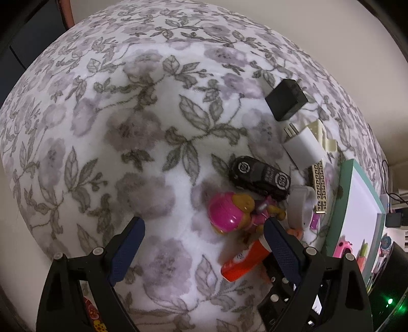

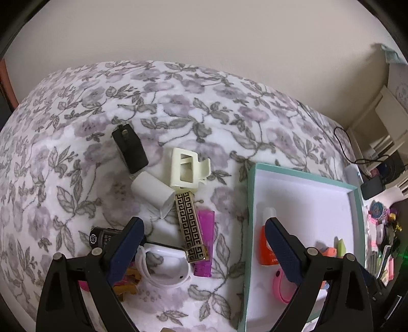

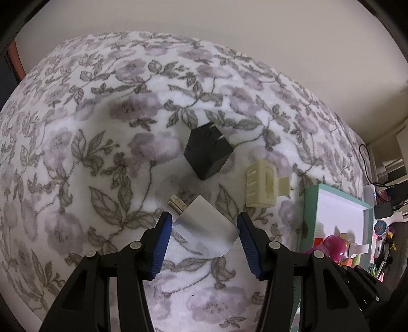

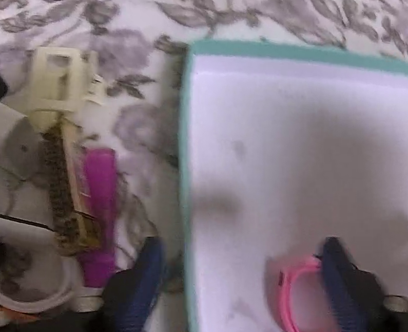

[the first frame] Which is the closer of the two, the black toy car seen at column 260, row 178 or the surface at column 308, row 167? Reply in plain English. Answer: the black toy car seen at column 260, row 178
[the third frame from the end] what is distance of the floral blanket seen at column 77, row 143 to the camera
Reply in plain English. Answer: Roughly 201 mm.
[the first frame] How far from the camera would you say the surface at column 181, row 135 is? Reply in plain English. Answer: The depth is 168 mm.
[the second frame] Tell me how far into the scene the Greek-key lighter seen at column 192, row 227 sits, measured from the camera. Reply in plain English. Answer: Roughly 160 mm.
